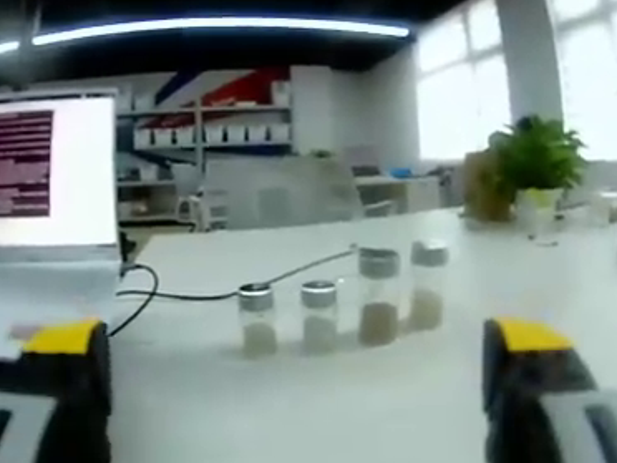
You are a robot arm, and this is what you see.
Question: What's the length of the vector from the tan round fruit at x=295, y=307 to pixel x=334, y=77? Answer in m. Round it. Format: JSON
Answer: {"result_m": null}

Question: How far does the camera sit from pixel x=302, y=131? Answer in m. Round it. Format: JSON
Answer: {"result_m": 5.1}

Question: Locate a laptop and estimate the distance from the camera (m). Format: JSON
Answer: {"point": [9, 228], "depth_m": 0.3}

